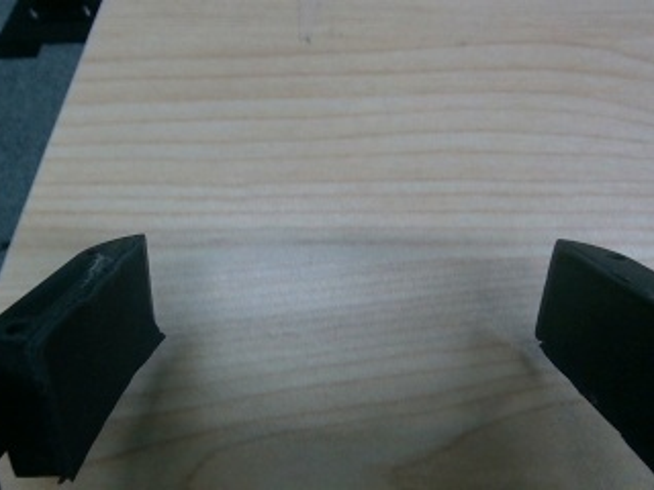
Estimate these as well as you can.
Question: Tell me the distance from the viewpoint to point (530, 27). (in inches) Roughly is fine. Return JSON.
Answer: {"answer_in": 6}

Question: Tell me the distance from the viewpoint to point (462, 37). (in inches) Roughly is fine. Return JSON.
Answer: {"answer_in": 6}

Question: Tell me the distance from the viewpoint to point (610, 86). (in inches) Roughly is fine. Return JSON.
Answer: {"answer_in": 6}

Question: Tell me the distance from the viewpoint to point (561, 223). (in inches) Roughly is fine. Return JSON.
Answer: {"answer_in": 5}

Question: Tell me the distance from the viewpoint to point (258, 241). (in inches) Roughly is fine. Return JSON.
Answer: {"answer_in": 5}

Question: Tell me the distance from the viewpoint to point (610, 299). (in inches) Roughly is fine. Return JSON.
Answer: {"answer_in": 3}

